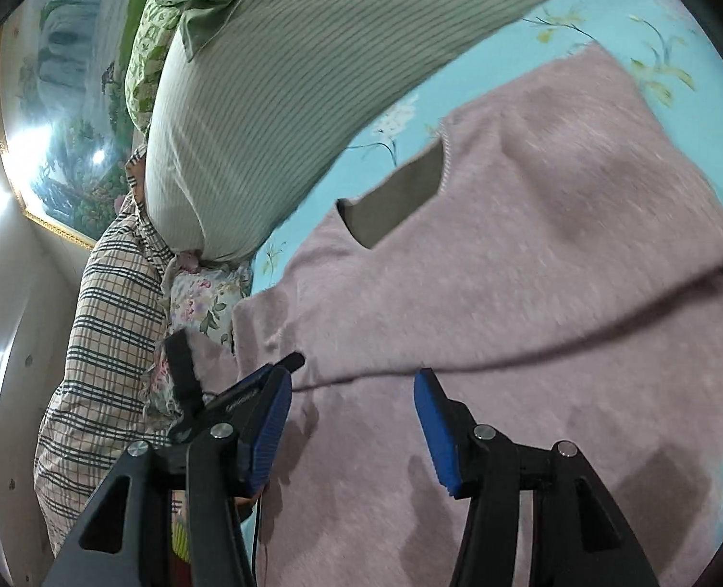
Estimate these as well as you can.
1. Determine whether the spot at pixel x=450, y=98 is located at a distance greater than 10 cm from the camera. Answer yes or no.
Yes
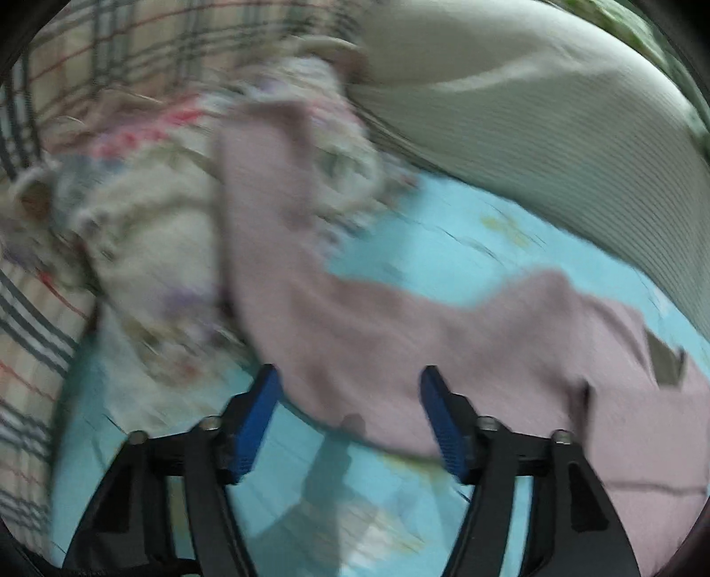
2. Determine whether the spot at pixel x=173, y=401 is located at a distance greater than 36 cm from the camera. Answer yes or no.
No
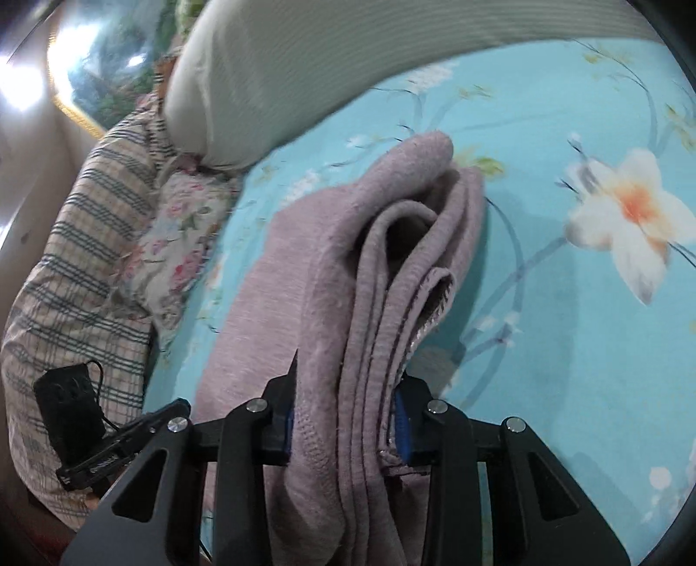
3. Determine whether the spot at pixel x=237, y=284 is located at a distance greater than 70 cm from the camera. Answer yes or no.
No
